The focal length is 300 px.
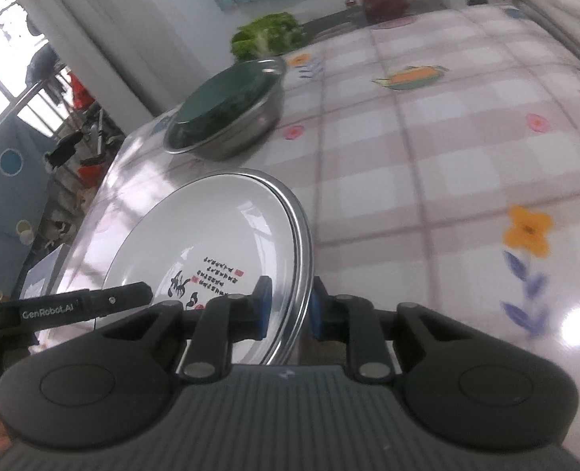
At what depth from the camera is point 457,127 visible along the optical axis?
7.65 inches

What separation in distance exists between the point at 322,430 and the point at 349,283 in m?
0.136

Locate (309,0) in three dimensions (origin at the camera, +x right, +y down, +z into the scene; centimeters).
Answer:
(13.2, -154.6, 151.1)

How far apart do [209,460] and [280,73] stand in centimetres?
30.6

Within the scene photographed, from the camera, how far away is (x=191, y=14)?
55.25 inches

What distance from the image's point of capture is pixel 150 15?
1189mm

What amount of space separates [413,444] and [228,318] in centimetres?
6.1

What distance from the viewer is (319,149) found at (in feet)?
0.832

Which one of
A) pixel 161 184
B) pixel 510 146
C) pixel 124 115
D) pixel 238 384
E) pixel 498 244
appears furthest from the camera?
pixel 124 115

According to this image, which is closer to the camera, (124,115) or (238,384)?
(238,384)

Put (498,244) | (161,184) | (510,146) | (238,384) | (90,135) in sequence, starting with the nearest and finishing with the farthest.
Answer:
(238,384), (498,244), (510,146), (161,184), (90,135)

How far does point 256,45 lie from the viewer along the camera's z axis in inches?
21.67

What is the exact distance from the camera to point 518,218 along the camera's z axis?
0.139 m

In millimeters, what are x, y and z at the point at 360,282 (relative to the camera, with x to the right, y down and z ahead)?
(41, 28, 172)

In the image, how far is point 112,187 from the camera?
1.518 feet

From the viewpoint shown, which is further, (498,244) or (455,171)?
(455,171)

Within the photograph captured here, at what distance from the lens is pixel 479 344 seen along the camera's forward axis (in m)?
0.059

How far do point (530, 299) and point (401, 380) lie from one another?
11.9 centimetres

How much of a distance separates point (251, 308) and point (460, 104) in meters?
0.233

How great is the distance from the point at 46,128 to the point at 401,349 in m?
2.861

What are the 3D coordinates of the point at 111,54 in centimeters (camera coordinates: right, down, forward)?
(-101.0, -99.6, 121.7)

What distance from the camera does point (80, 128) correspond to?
70.23 inches
